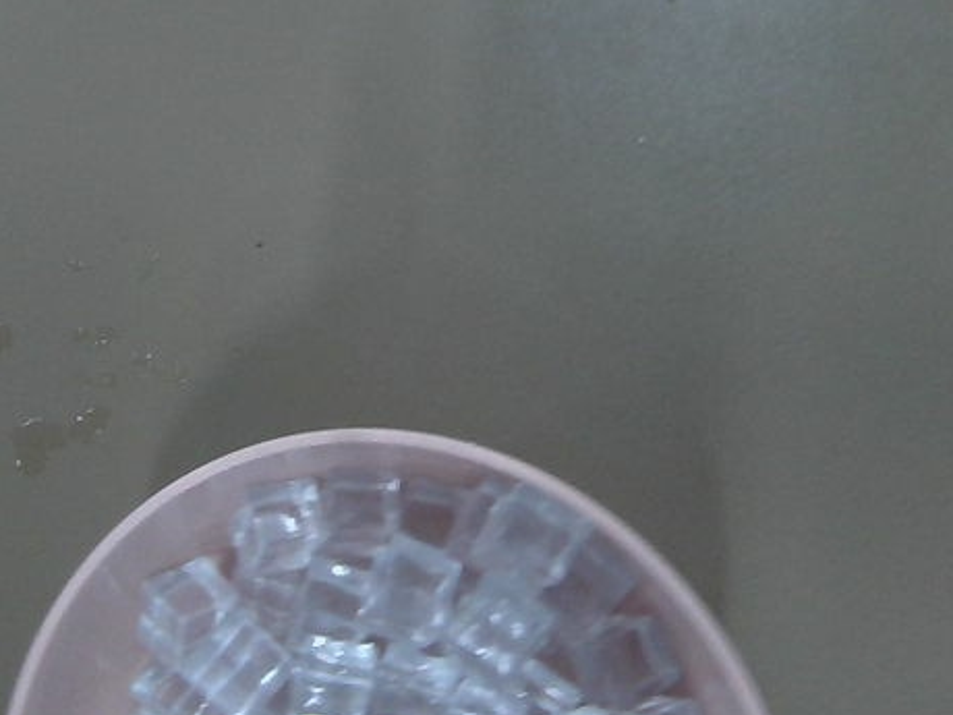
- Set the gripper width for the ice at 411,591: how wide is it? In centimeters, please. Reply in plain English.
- roughly 2.4 cm
